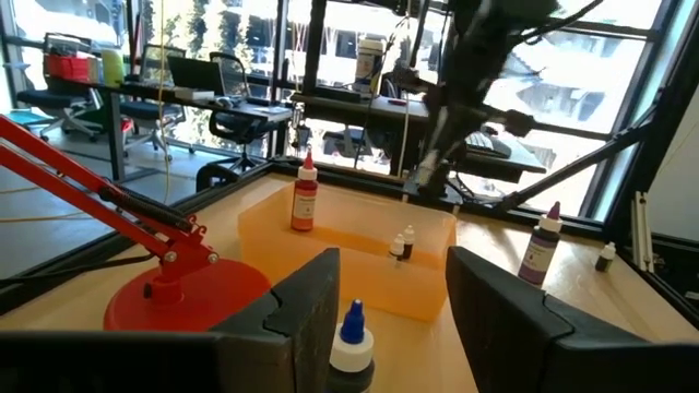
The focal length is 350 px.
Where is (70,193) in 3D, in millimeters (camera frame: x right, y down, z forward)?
(-188, -4, 233)

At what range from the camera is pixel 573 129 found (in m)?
3.277

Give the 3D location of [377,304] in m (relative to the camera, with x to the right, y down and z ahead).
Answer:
(0.027, 0.114, 0.388)

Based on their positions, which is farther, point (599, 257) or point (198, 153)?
point (198, 153)

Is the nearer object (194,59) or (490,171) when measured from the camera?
(490,171)

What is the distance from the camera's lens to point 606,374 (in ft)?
0.148

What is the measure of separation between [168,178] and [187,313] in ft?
9.749

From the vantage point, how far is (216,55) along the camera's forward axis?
2.330 m

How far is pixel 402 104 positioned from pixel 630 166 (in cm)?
71.4

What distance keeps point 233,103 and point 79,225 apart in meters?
1.187

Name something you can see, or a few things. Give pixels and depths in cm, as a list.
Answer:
- blue-tipped bottle (352, 338): 20.5 cm

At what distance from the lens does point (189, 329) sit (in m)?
0.284

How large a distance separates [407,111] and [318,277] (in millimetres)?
1068

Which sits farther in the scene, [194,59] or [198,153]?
[198,153]

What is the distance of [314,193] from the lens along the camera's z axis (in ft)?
1.719

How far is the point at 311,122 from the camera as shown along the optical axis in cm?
124.6

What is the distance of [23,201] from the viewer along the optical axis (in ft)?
7.435

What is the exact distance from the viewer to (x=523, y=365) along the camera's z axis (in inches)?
2.53
